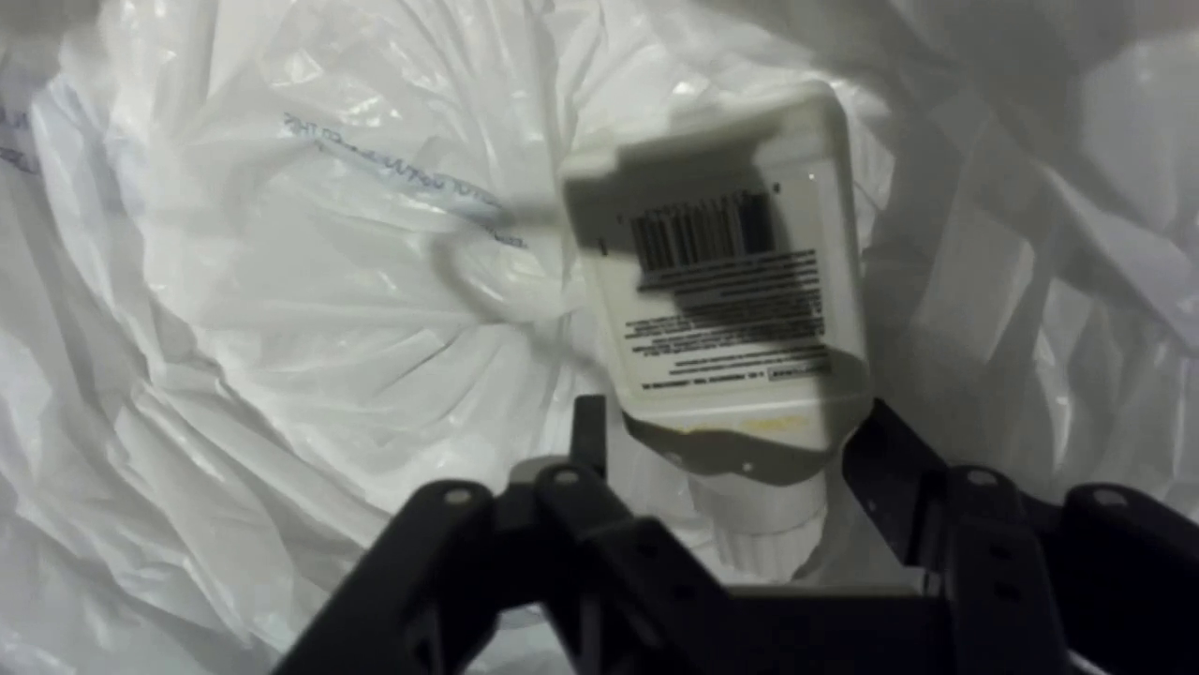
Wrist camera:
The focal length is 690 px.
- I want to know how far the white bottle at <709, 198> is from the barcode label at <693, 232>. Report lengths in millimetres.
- 7 mm
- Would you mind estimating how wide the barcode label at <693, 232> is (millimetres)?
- 11 mm
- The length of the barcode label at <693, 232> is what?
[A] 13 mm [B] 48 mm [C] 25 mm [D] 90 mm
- C
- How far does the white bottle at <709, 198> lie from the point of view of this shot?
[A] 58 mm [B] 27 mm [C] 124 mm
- C
